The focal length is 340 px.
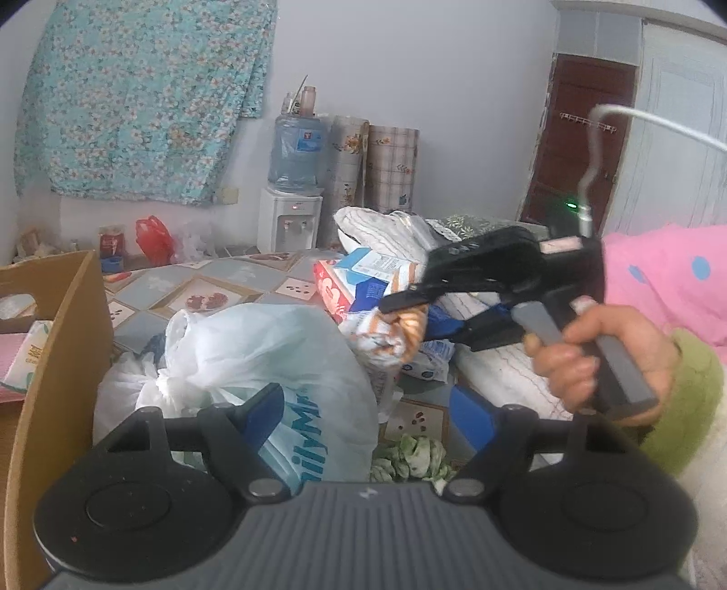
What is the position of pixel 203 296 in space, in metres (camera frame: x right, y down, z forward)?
(-0.239, -0.022, 0.464)

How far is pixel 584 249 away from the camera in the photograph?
212 millimetres

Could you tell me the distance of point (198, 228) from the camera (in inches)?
64.41

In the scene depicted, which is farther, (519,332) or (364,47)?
(364,47)

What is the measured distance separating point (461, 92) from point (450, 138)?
348 millimetres

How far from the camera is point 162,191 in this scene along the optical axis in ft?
4.728

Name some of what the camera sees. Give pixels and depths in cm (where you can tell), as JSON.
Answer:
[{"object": "pink dotted blanket", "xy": [659, 282]}, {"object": "water dispenser", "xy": [291, 218]}, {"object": "green cloth", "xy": [414, 454], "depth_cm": 24.7}, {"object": "cardboard box", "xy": [59, 341]}, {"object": "tied white plastic bag", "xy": [273, 345], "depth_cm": 21.9}]

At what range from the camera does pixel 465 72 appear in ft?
5.839

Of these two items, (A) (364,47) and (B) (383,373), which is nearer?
(B) (383,373)

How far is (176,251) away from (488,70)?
2302 millimetres

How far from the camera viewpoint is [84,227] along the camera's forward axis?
1310 millimetres

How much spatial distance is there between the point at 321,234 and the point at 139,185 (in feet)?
3.366

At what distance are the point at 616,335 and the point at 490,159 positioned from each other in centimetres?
244.3

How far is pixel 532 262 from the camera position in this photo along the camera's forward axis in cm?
22.0

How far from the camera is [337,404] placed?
0.729ft

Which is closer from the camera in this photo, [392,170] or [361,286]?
[361,286]

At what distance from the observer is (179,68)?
1158mm

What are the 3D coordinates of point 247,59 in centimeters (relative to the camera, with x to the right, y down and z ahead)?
(-58.9, -126.3, 128.8)
